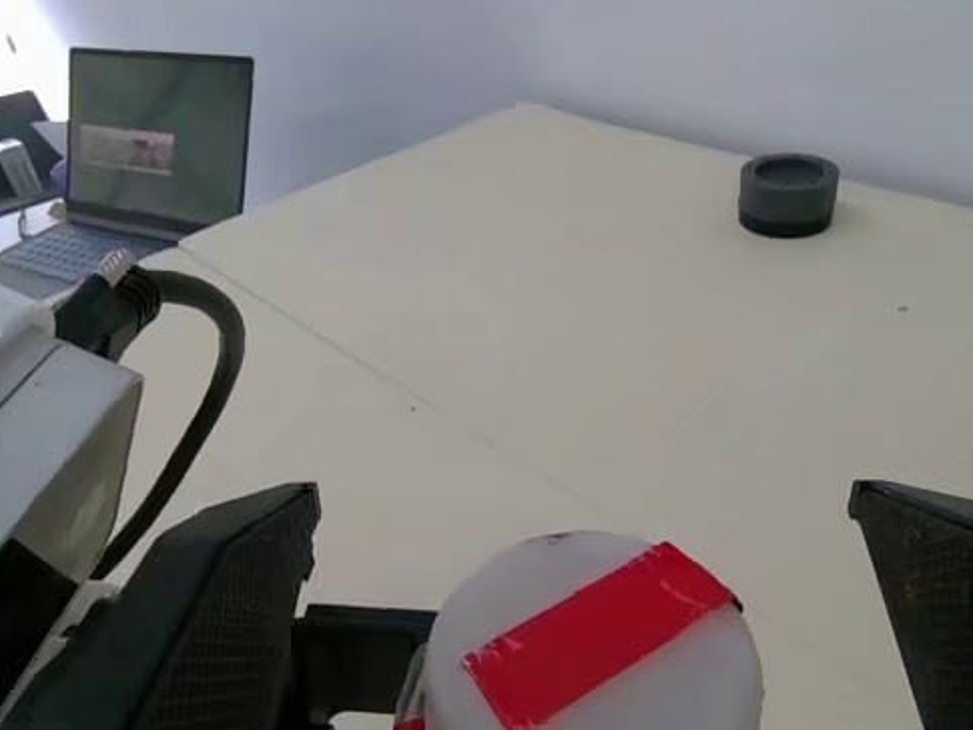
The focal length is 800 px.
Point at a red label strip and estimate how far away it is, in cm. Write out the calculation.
Location: (552, 658)
Edge pixels: (576, 593), (623, 670)
Apparent span = √((623 − 576)² + (670 − 593)²) = 90 px
Actual span ≈ 1.0 cm
Depth = focal length × actual span ÷ apparent span = 800 × 1.0 ÷ 90 = 8.9 cm
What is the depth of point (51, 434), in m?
0.094
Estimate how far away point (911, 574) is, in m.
0.088
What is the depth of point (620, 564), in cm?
9.6
